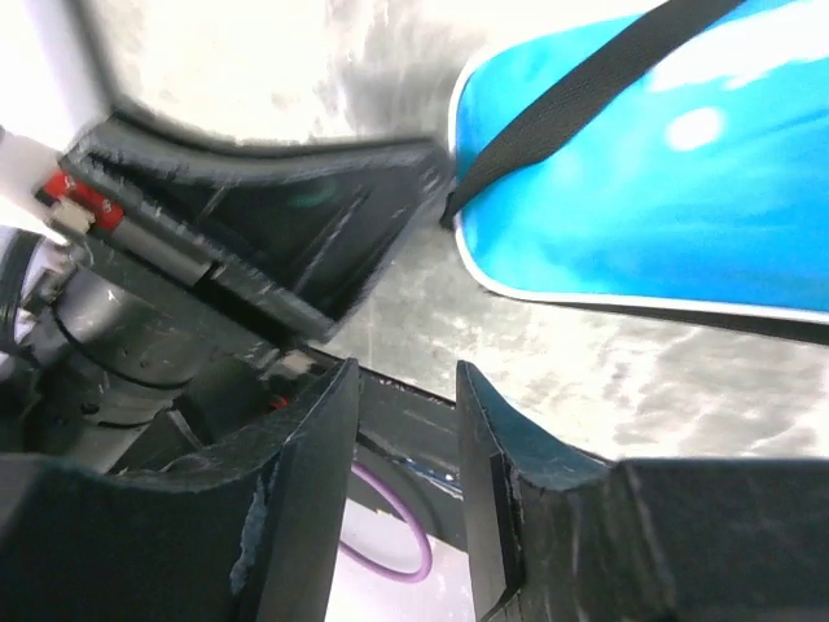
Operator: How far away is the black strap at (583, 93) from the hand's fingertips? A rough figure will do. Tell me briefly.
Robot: The distance separating the black strap at (583, 93) from the fingertips is 0.11 m.
